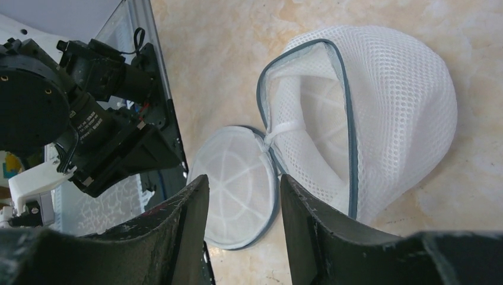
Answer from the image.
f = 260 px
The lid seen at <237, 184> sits 32.5 centimetres from the camera.
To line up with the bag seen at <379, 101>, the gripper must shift right.
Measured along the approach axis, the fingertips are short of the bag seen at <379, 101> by 6.8 centimetres.
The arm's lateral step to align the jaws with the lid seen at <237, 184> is 1.4 centimetres left.
